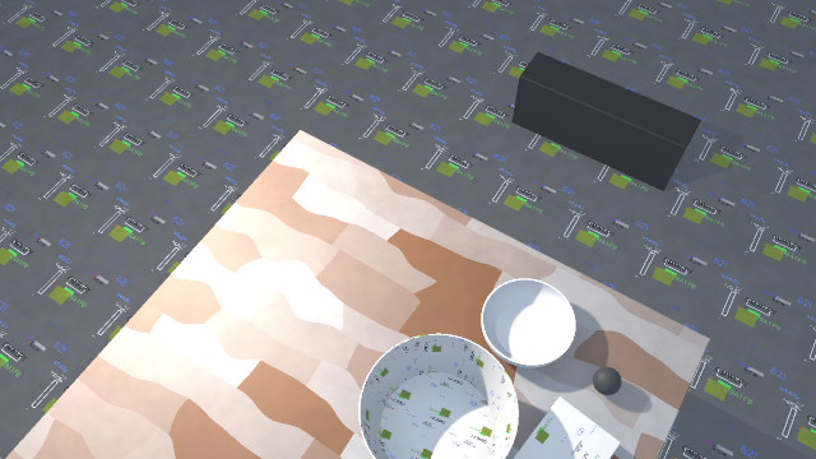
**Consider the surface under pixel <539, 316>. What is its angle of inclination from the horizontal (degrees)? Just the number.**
1

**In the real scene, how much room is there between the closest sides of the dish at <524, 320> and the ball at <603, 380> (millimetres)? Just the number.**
49

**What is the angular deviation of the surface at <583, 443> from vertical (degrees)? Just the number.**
90

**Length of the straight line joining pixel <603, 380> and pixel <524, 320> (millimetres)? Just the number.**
147

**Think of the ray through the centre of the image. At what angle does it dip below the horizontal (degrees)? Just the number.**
59

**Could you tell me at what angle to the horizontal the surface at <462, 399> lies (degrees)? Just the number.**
0

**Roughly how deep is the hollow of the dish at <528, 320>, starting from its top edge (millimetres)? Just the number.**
36

